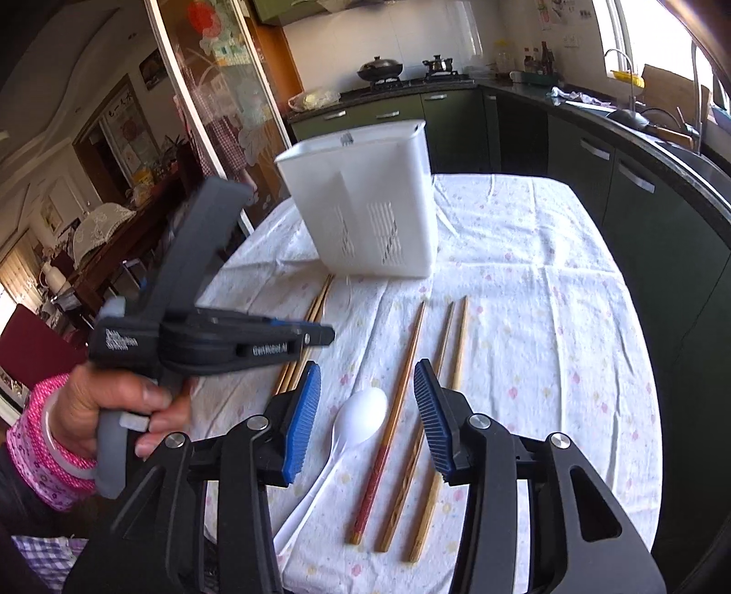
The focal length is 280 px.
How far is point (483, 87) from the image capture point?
118.8 centimetres

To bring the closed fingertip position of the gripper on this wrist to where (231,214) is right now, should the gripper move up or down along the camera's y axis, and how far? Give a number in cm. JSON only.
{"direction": "up", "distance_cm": 8.1}

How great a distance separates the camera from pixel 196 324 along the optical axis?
11.5 cm

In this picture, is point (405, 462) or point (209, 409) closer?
point (405, 462)

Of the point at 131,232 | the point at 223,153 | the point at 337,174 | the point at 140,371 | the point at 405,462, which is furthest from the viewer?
the point at 131,232

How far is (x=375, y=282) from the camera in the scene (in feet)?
1.051

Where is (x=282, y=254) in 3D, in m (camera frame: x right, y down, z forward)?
(-0.126, -0.074, 0.421)

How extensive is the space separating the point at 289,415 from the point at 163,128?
331.0 centimetres

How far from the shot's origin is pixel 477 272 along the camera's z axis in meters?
0.288

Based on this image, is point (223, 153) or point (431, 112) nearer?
point (223, 153)

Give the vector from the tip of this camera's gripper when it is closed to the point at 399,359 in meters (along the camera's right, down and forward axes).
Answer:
(0.031, 0.014, 0.115)

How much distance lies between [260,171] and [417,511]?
1569mm

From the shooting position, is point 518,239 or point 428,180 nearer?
point 428,180

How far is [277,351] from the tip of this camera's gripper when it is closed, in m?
0.052

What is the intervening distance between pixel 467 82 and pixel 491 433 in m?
1.957

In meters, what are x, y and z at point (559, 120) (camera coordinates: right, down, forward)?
(0.634, -0.587, 0.599)

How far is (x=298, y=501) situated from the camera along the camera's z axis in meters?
0.174

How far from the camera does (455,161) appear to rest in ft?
5.496

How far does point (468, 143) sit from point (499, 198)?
1551 mm

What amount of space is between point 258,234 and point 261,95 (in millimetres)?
1429

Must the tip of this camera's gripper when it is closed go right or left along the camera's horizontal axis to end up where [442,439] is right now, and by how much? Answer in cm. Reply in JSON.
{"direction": "right", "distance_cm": 2.1}

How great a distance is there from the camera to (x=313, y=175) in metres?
0.243

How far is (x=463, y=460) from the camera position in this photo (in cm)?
6.1

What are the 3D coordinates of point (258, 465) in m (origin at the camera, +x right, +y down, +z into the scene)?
(-0.028, 0.043, 0.062)

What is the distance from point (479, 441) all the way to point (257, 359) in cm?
11.2

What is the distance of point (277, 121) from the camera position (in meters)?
1.474

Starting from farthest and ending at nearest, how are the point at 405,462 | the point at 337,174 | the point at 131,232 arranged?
the point at 131,232 > the point at 337,174 > the point at 405,462
